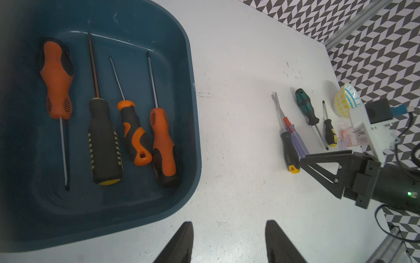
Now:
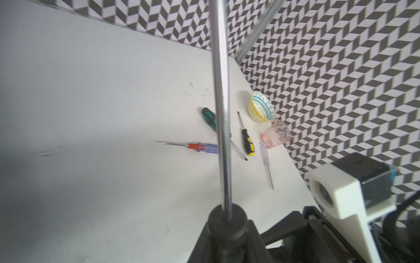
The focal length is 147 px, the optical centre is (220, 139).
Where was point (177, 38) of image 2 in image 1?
[279, 17]
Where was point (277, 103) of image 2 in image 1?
[364, 102]
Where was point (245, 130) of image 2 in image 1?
[328, 120]
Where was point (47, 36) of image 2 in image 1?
[200, 7]
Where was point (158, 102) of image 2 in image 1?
[262, 75]
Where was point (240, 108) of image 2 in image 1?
[325, 98]
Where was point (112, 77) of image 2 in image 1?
[234, 47]
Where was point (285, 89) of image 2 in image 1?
[381, 87]
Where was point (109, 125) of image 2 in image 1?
[232, 85]
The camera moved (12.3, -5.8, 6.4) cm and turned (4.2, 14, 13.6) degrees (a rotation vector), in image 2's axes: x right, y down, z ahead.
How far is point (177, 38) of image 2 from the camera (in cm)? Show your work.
In image 1: (279, 17)
Lens distortion: small, but non-square pixels can throw off triangulation
Depth by eye ≈ 50.4 cm
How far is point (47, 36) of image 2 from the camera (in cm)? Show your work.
In image 1: (200, 7)
Lens distortion: small, but non-square pixels can throw off triangulation
Depth by eye ≈ 27.0 cm
